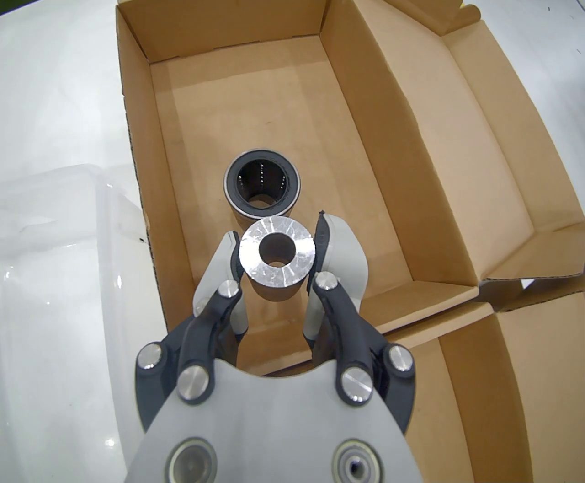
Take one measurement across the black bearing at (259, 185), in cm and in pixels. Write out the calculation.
Actual size ≈ 5.0 cm
Edge pixels: (226, 197), (298, 172)
Size in pixels = √((298 − 226)² + (197 − 172)²) = 76 px
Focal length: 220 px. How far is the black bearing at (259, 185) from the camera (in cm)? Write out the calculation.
Depth = focal length × actual size / size in pixels = 220 × 5.0 / 76 = 14.5 cm
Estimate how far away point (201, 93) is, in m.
0.228
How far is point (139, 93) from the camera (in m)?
0.182
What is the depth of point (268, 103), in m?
0.232
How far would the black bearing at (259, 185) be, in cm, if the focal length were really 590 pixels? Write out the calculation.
Depth = focal length × actual size / size in pixels = 590 × 5.0 / 76 = 38.8 cm
